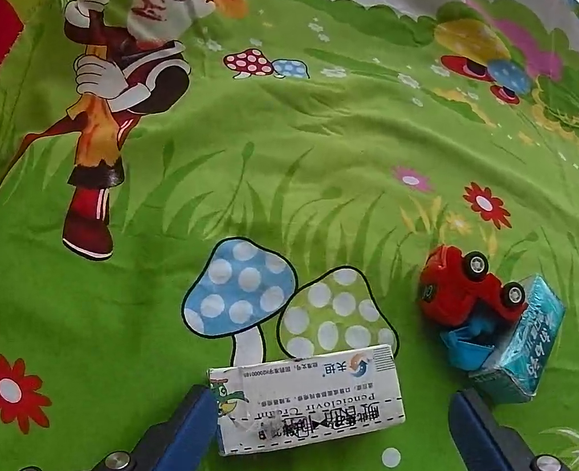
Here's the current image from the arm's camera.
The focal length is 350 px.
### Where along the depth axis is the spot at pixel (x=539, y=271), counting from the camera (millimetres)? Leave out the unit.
194

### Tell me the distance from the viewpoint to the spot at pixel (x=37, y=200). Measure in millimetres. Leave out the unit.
136

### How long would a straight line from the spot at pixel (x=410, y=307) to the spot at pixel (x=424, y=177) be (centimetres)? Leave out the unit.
9.2

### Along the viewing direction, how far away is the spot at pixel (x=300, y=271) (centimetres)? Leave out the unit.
16.5

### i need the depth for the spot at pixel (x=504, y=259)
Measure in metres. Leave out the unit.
0.193

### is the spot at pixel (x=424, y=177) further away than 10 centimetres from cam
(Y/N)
Y

